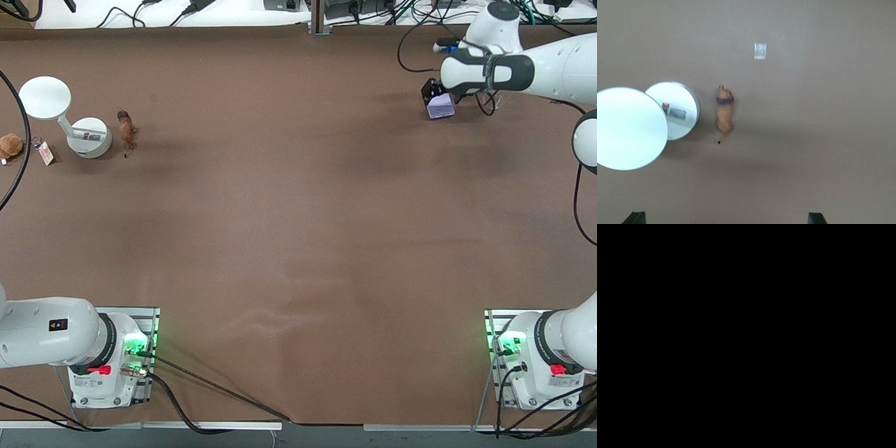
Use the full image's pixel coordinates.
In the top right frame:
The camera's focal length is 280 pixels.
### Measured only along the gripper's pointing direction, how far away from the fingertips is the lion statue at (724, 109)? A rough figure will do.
15 inches.

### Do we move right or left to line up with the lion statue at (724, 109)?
Left.

